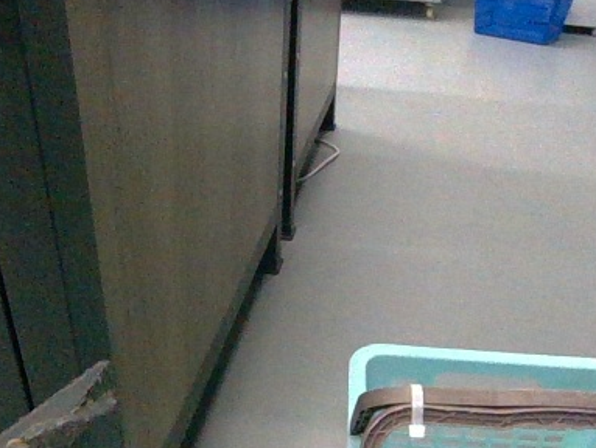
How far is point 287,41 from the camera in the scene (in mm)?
1023

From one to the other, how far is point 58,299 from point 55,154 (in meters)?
0.088

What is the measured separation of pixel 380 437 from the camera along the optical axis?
426 mm

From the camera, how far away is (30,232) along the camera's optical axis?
13.93 inches

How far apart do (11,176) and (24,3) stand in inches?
3.57

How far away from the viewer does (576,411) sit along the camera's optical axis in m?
0.420

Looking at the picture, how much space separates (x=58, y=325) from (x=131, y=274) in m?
0.093

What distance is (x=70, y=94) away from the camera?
34.8 centimetres

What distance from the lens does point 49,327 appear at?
382 mm

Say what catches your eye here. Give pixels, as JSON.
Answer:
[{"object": "basket", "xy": [504, 366]}]

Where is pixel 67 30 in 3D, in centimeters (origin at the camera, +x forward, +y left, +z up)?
(33.8, 12.2, 10.3)

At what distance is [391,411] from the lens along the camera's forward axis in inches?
16.74

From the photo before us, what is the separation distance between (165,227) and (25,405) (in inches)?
7.26

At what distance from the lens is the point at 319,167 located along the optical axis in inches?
61.36

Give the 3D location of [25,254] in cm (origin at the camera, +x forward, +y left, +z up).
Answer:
(36.1, 15.7, -1.8)
